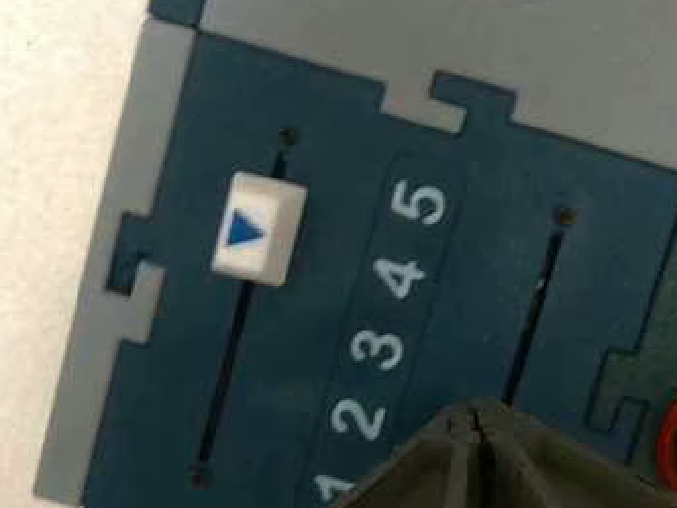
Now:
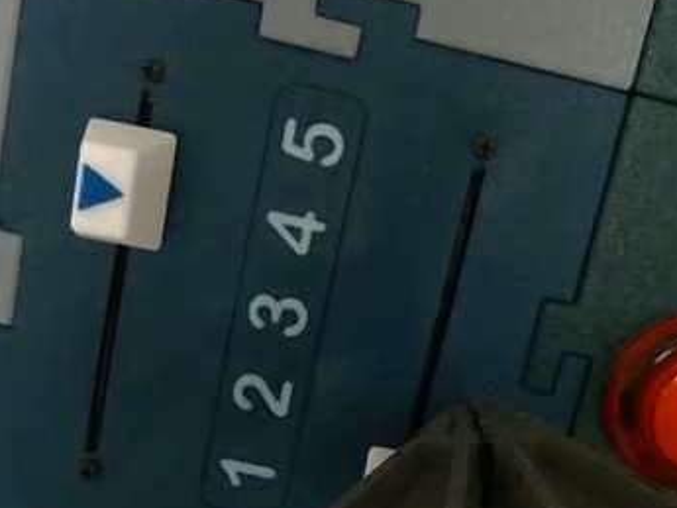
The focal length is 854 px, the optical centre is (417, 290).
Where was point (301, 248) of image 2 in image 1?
[401, 292]
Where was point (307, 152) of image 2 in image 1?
[412, 210]
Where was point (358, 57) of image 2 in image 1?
[461, 134]
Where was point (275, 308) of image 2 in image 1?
[375, 344]
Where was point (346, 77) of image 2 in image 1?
[450, 150]
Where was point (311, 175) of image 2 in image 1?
[414, 230]
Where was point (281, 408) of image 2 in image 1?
[372, 433]
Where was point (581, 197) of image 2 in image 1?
[645, 262]
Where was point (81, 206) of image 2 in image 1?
[227, 244]
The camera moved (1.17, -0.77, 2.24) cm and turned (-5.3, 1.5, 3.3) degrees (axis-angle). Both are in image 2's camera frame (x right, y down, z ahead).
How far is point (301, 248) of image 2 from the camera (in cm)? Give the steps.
Same point in image 1: (401, 292)
Lens distortion: small
With the camera's turn undone = (401, 292) rotated by (5.3, -1.5, -3.3) degrees = (376, 214)
Disparity in x = 376 - 301 = 75 px
Pixels from centre = 376 - 417 = -41 px
Depth = (focal length × move right - pixels from centre × move ahead) / disparity = (854 × 1.17 - (-41) × 2.24) / 75 = (999.18 - (-91.84)) / 75 = 1091.02 / 75 = 14.5 cm
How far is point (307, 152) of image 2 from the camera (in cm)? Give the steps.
Same point in image 1: (412, 210)
Lens distortion: small
With the camera's turn undone = (412, 210) rotated by (5.3, -1.5, -3.3) degrees = (382, 130)
Disparity in x = 382 - 307 = 75 px
Pixels from centre = 382 - 417 = -35 px
Depth = (focal length × move right - pixels from centre × move ahead) / disparity = (854 × 1.17 - (-35) × 2.24) / 75 = (999.18 - (-78.4)) / 75 = 1077.58 / 75 = 14.4 cm
